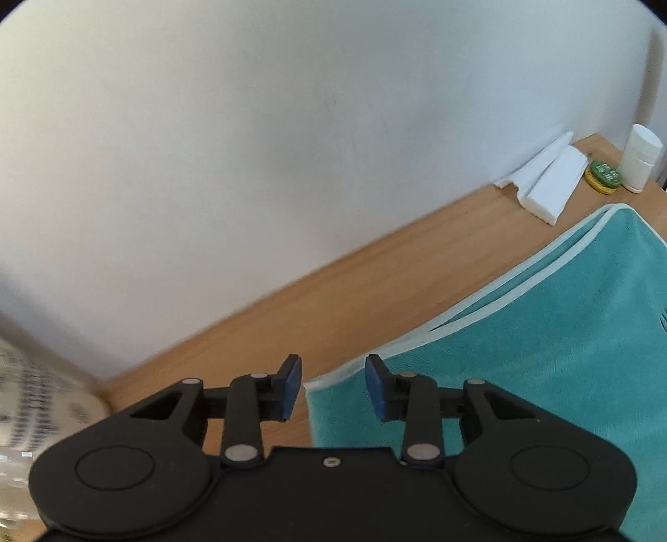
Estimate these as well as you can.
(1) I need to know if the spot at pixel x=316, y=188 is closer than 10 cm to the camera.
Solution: no
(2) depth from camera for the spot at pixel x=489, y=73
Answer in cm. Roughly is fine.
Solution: 19 cm
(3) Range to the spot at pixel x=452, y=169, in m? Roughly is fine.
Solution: 0.25 m
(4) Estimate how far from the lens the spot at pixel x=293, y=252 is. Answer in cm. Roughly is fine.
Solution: 24 cm
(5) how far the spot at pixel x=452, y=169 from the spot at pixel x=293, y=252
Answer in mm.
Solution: 156 mm
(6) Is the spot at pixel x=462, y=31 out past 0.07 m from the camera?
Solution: yes
